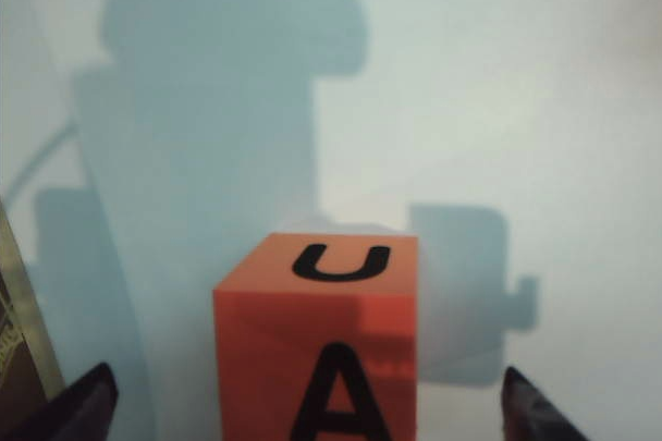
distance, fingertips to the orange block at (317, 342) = 3 cm
